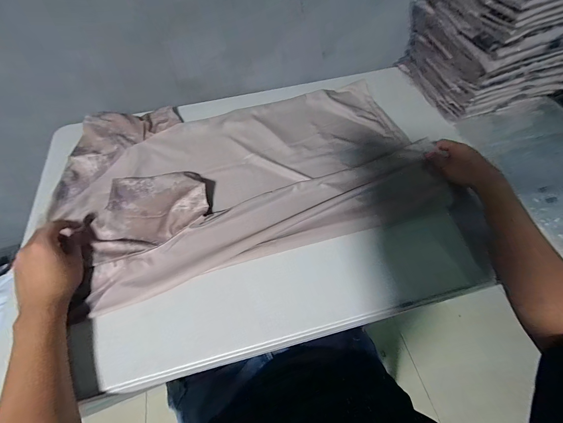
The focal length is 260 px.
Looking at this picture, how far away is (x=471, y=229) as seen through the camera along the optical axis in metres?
0.450

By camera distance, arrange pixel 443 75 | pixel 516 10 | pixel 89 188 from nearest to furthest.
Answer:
pixel 516 10, pixel 89 188, pixel 443 75

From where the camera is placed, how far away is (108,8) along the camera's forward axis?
1.647 feet

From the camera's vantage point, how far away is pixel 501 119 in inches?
23.76

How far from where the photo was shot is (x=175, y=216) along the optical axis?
0.469 metres

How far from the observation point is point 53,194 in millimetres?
507

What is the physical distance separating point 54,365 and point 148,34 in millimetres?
617

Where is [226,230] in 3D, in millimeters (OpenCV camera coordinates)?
(-101, 34, 469)

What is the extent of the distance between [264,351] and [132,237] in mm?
310

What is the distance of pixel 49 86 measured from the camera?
23.38 inches

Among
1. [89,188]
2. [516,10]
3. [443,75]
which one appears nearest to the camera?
[516,10]

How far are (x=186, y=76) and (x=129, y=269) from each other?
18.43 inches

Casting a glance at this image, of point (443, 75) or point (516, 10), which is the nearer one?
point (516, 10)

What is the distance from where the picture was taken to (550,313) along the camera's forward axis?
0.368 meters

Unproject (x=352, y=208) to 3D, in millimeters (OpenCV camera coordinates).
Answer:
(137, -7, 494)

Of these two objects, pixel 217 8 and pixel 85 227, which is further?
pixel 217 8

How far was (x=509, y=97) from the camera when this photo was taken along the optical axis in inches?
22.79

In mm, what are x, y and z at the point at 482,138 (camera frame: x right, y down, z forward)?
(455, -166, 583)

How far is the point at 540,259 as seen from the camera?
38.0cm

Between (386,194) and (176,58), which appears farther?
(176,58)

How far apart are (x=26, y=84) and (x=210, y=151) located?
17.28 inches

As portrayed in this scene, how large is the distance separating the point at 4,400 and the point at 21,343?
0.197 feet

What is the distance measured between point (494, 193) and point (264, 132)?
0.461 metres
